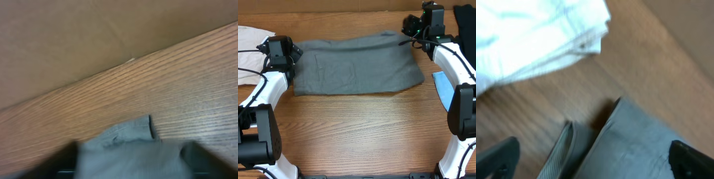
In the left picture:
Ranking point column 30, row 65 and the shorts @ column 130, row 144 by depth, the farther comes out as point column 30, row 65.
The camera is separated from point column 77, row 43 by 28.0 cm.
Between point column 87, row 109 and the brown wall @ column 75, row 40, the one closer to the camera is the brown wall @ column 75, row 40.
Going straight from the brown wall @ column 75, row 40 to the shorts @ column 130, row 144 covers 19.0 cm.
In this image, the depth of point column 236, row 110 is roughly 19.5 cm.
Point column 134, row 63 sits 30.7 cm from the camera.
In this image, the depth of point column 7, row 106 is roughly 45.9 cm.
